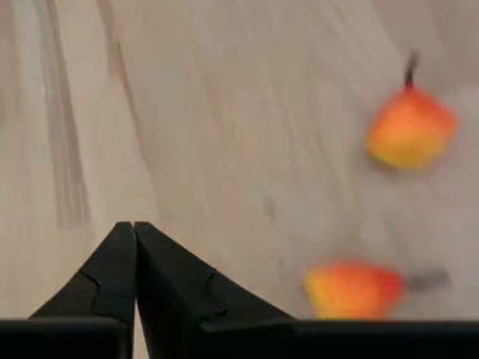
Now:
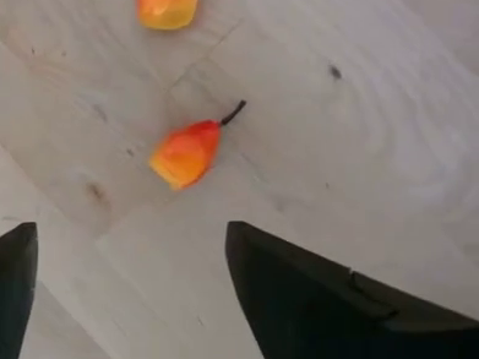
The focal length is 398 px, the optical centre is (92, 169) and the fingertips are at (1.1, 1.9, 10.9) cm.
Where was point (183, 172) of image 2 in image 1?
[345, 301]
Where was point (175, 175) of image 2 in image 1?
[334, 301]
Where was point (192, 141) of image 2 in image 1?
[369, 281]
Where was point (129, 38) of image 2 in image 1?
[338, 157]
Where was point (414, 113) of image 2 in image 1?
out of view
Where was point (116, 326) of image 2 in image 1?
out of view
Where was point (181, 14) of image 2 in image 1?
[416, 155]
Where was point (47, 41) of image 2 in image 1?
[252, 123]
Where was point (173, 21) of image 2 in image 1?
[402, 158]
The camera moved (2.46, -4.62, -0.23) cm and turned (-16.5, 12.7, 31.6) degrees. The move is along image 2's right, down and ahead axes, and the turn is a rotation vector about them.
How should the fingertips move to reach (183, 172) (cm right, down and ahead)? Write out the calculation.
Same point in image 1: (345, 301)
Lens distortion: small
Without the rotation = (345, 301) rotated by (16.5, -12.7, -31.6) degrees = (235, 69)
Disparity in y = 69 - 172 = -103 px
Pixels from centre = 69 - 169 = -100 px
Depth = (focal length × move down - pixels from centre × move ahead) / disparity = (398 × (-4.62) - (-100) × (-0.23)) / (-103) = (-1838.76 - 23) / (-103) = -1861.76 / (-103) = 18.1 cm
Right of the camera = (x - centre x) × depth / focal length = (183 - 92) × 18.1 / 398 = 4.1 cm
Down from the camera = (y - centre y) × depth / focal length = (172 - 169) × 18.1 / 398 = 0.1 cm
Offset = (right, down, depth) - fingertips = (4.1, 0.1, 18.1) - (1.1, 1.9, 10.9) = (3.0, -1.8, 7.2) cm
Would closing now pinch that exact spot? no
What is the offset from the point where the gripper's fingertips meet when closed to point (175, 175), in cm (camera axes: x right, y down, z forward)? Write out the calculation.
Same point in image 1: (334, 301)
Lens distortion: small
Without the rotation = (334, 301) rotated by (16.5, -12.7, -31.6) degrees = (227, 74)
Disparity in y = 74 - 175 = -101 px
Pixels from centre = 74 - 169 = -95 px
Depth = (focal length × move down - pixels from centre × move ahead) / disparity = (398 × (-4.62) - (-95) × (-0.23)) / (-101) = (-1838.76 - 21.85) / (-101) = -1860.61 / (-101) = 18.4 cm
Right of the camera = (x - centre x) × depth / focal length = (175 - 92) × 18.4 / 398 = 3.8 cm
Down from the camera = (y - centre y) × depth / focal length = (175 - 169) × 18.4 / 398 = 0.3 cm
Offset = (right, down, depth) - fingertips = (3.8, 0.3, 18.4) - (1.1, 1.9, 10.9) = (2.7, -1.6, 7.5) cm
Would closing now pinch that exact spot? no
